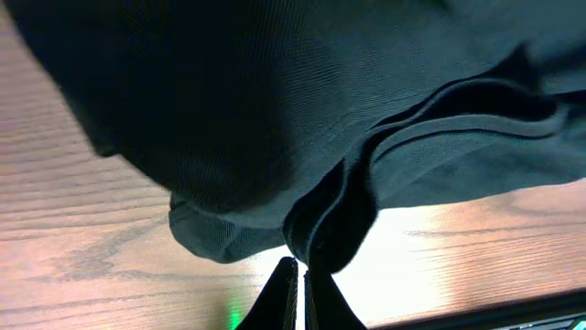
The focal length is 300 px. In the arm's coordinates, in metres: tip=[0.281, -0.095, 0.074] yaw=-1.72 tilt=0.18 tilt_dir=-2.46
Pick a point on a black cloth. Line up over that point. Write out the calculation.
Black cloth: at (309, 113)
Going straight down, the gripper lands at: (277, 169)
Gap right in the picture ~ 0.017 m
Gap up in the picture ~ 0.024 m
Picture right, in the arm's axes = (cos(yaw), sin(yaw)) = (cos(-1.72), sin(-1.72)) = (-0.149, -0.989)
Picture up, in the arm's axes = (-sin(yaw), cos(yaw)) = (0.989, -0.149)
Move = gap right * picture right + gap up * picture up = 0.017 * (-0.149, -0.989) + 0.024 * (0.989, -0.149) = (0.021, -0.020) m
Target = tip + move = (0.281, -0.095) + (0.021, -0.020) = (0.302, -0.115) m
Length of the move = sqrt(0.021**2 + (-0.020)**2) = 0.029 m
Lined up already (within 0.02 m)? 0.029 >= 0.02, so no
